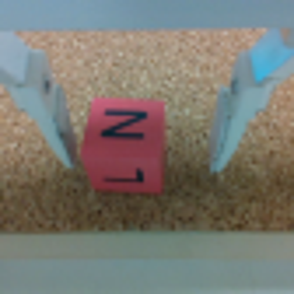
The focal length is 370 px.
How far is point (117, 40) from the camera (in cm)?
24.5
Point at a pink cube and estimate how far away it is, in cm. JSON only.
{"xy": [124, 148], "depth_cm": 15.4}
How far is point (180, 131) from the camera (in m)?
0.201
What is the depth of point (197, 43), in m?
0.240
